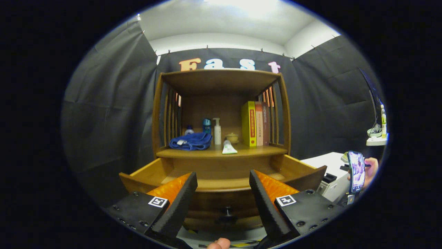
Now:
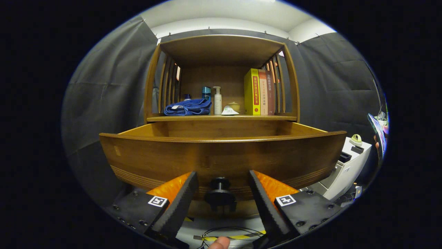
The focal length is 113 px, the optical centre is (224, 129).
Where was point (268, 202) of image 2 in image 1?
on the gripper
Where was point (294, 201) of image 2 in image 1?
on the gripper
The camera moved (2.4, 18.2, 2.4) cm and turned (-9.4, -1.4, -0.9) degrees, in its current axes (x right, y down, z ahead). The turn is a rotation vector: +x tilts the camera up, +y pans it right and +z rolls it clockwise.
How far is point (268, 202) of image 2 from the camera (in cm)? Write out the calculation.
Same point in image 1: it moves with the camera, so can't triangulate
Depth by eye: about 6.7 cm
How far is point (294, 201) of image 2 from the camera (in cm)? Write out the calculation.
Same point in image 1: it moves with the camera, so can't triangulate
Depth by eye: about 5.5 cm
